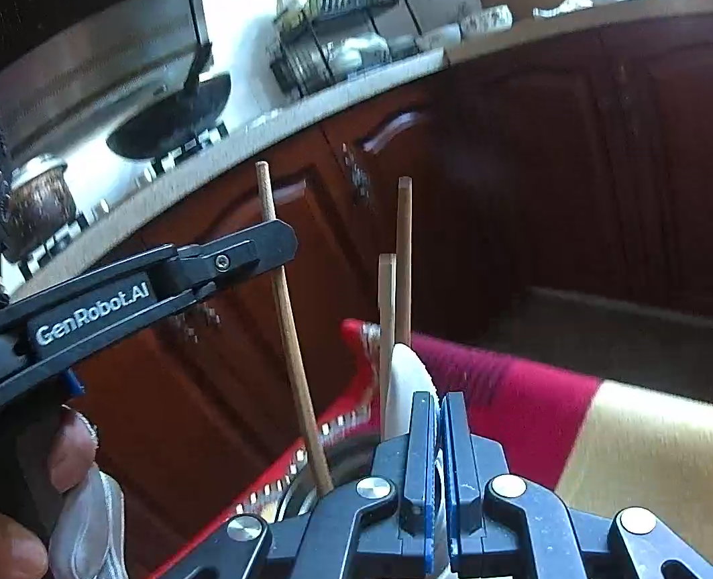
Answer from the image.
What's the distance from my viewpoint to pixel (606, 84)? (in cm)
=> Roughly 62.9 centimetres.
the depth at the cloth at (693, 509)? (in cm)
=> Roughly 13.9 centimetres.
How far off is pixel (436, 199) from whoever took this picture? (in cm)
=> Roughly 96.9 centimetres.
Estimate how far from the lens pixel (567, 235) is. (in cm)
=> Roughly 93.8 centimetres.
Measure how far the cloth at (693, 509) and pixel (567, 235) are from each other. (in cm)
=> Roughly 91.2 centimetres.
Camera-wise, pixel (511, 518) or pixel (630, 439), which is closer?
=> Pixel (511, 518).
